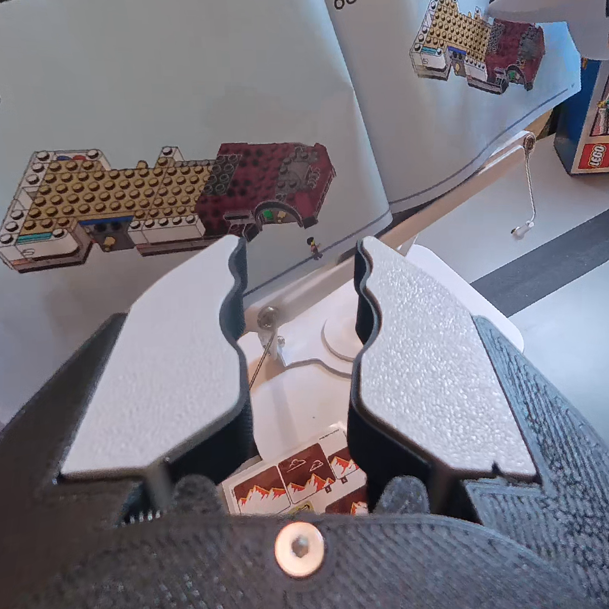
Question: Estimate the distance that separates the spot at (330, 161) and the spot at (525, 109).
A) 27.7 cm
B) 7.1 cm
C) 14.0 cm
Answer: C

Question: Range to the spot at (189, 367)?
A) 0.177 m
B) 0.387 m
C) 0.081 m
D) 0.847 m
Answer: C

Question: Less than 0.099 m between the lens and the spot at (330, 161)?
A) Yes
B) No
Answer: B

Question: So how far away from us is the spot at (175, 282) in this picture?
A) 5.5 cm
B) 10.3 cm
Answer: B

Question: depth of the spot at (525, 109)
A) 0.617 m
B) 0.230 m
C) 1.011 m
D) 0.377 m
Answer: B

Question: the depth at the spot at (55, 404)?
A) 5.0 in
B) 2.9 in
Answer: B

